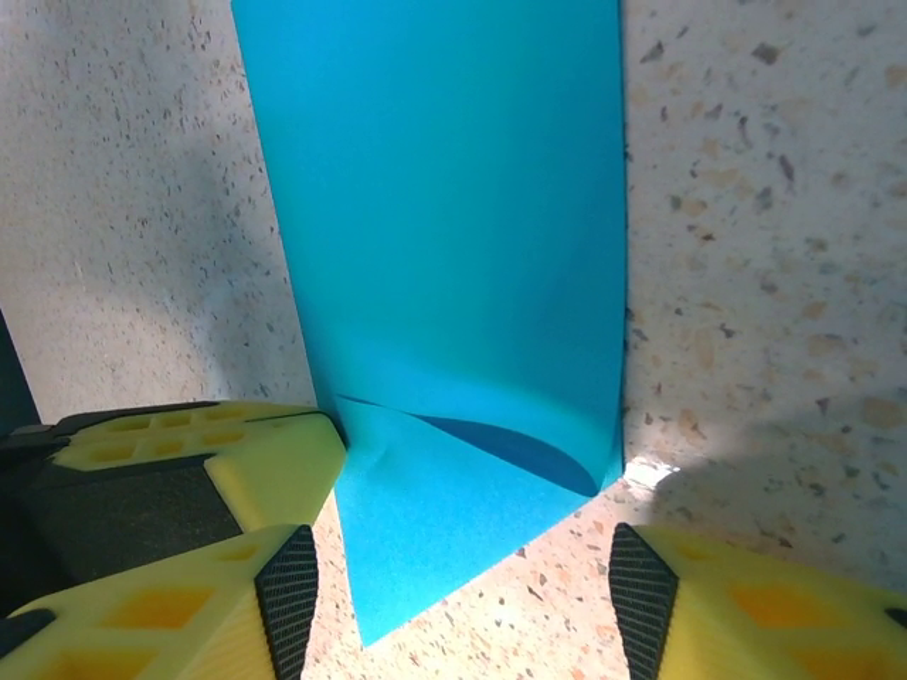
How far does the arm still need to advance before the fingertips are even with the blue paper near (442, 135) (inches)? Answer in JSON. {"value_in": 1.5}
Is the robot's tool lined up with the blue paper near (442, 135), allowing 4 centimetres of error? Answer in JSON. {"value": false}
